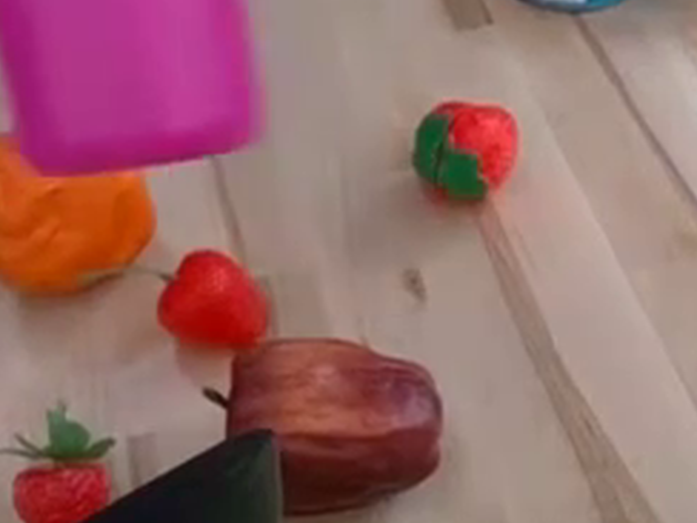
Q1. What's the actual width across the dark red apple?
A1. 7.1 cm

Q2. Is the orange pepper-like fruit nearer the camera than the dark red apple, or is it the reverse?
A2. The dark red apple

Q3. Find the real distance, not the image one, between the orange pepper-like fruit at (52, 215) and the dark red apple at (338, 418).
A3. 14.8 cm

